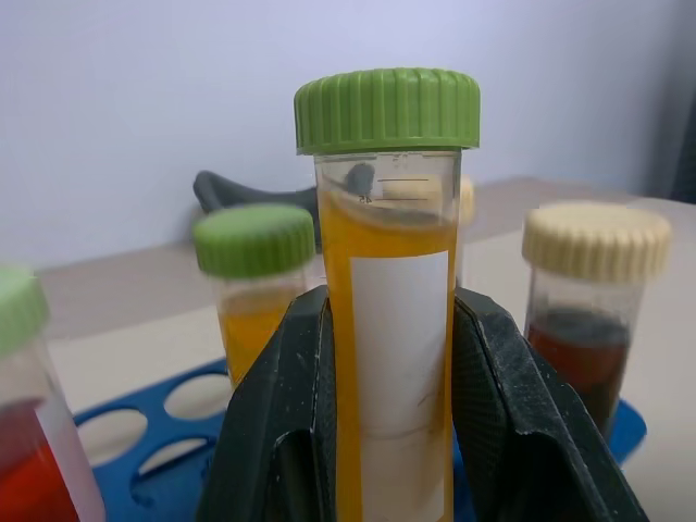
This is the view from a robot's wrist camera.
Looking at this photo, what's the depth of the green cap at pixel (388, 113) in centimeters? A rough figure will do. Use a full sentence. The range from the camera to the green cap at pixel (388, 113) is 7 cm.
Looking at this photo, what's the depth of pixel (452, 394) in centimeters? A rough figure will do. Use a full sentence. The range from the camera to pixel (452, 394) is 9 cm.
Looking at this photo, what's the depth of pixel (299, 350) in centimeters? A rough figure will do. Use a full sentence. The range from the camera to pixel (299, 350) is 7 cm.
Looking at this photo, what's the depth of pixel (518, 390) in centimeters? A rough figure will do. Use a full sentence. The range from the camera to pixel (518, 390) is 6 cm.
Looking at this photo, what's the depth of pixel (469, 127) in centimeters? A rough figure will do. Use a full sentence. The range from the camera to pixel (469, 127) is 7 cm.
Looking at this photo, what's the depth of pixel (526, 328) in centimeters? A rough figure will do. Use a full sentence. The range from the camera to pixel (526, 328) is 13 cm.
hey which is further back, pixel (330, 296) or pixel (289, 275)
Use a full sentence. Out of pixel (330, 296) and pixel (289, 275), the one further from the camera is pixel (289, 275).
